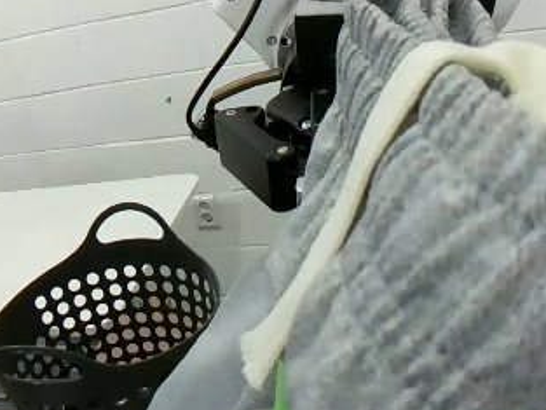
What is the depth value of pixel (27, 6)? Answer in metres. Answer: 1.7
Camera-to-pixel (225, 222) range? Answer in metres. Answer: 1.9
Using depth, how far is pixel (131, 339) from pixel (91, 93)? Answer in metres. Answer: 1.2
What's the range from the camera to pixel (131, 339)? Answer in metres. Answer: 0.7
What distance is pixel (102, 56) from the camera at? Answer in metres. Answer: 1.7
